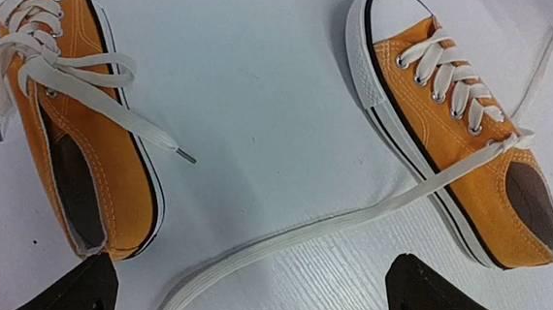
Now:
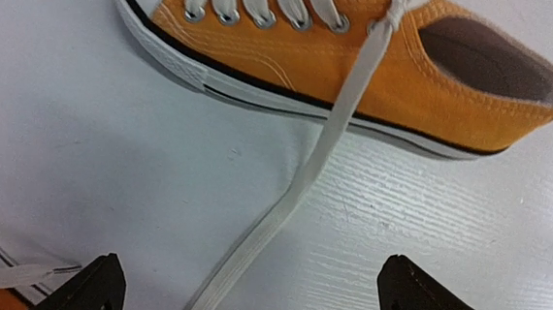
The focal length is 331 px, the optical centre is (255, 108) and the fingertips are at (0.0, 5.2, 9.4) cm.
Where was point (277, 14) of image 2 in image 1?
[447, 99]
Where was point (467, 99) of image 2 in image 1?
[510, 217]
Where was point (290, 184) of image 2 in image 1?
[376, 203]
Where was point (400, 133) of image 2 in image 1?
[457, 215]
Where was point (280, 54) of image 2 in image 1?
[433, 122]
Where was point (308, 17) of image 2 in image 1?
[461, 113]
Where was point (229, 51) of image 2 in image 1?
[406, 99]
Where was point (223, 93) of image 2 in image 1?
[379, 120]
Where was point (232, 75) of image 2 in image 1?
[398, 113]
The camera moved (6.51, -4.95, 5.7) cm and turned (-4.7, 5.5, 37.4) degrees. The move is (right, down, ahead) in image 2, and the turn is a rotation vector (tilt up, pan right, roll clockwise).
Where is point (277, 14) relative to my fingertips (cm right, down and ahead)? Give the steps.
Match in image 1: (447, 99)
Lens distortion: too large to triangulate
Depth ≈ 14.4 cm
Right of the camera = (x - centre x) * depth / focal length = (277 - 255) * 14.4 / 331 = 1.0 cm
Down from the camera = (y - centre y) * depth / focal length = (14 - 108) * 14.4 / 331 = -4.1 cm
From the fingertips = (right, down, depth) - fingertips = (1.0, -4.1, 14.4) - (0.0, 5.2, 9.4) = (1.0, -9.3, 5.0) cm
Between the fingers? no
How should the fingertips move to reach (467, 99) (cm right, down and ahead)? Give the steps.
Match in image 1: (510, 217)
Lens distortion: too large to triangulate
Depth ≈ 12.7 cm
Right of the camera ≈ 9.5 cm
Down from the camera ≈ -0.4 cm
From the fingertips = (right, down, depth) - fingertips = (9.5, -0.4, 12.7) - (0.0, 5.2, 9.4) = (9.5, -5.6, 3.3) cm
Between the fingers? no
